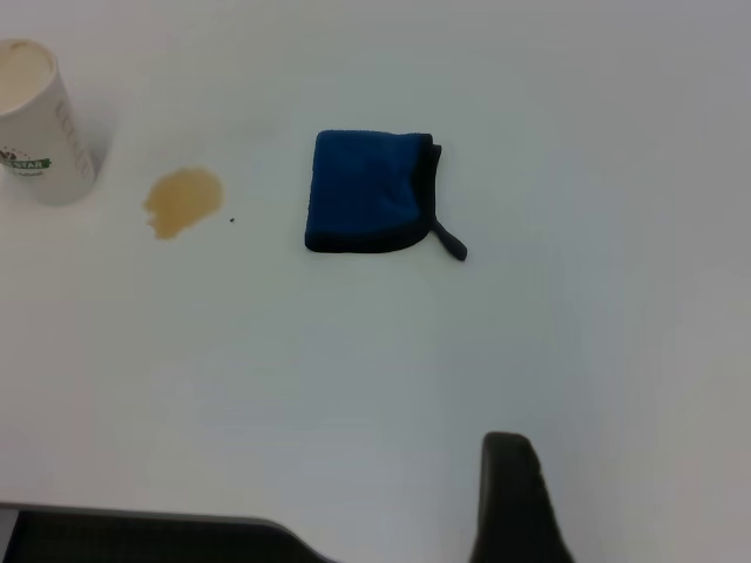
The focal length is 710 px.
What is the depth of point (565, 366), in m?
0.513
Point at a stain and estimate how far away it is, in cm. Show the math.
Location: (183, 199)
Opposite edges: (148, 219), (216, 177)
Size in the image = sqrt((216 - 148)**2 + (219 - 177)**2) = 80 px
Physical size ~ 6.8 cm
Depth = focal length * physical size / size in the image = 710 * 6.8 / 80 = 60.4 cm
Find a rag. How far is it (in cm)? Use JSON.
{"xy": [367, 191], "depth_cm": 59.6}
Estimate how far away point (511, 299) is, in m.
0.544
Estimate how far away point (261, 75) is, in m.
0.684
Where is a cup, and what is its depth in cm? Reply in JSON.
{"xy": [41, 123], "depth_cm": 53.3}
